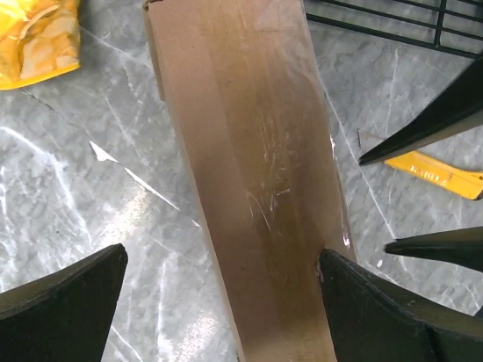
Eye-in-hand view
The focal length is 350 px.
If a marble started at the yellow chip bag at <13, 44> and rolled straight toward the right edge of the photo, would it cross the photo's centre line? yes
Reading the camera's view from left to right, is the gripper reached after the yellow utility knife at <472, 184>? no
